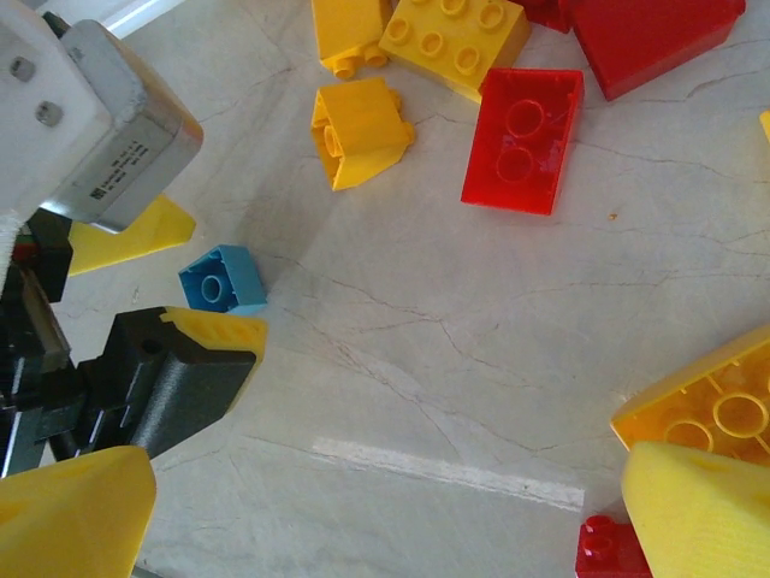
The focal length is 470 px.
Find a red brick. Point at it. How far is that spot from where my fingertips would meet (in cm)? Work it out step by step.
Where the fingertips would meet: at (386, 469), depth ≈ 9.3 cm
Red brick: at (523, 139), depth ≈ 16.2 cm
Forward = object depth − fingertip depth = 16.2 − 9.3 = 6.9 cm
Right of the fingertips ≈ 4.8 cm
Down from the fingertips ≈ -8.7 cm
Total distance = √(forward² + right² + down²) = √(6.9² + 4.8² + (-8.7)²) = 12.1 cm
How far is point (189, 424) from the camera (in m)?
0.174
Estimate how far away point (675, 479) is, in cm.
7.8
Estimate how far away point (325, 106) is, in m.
0.185
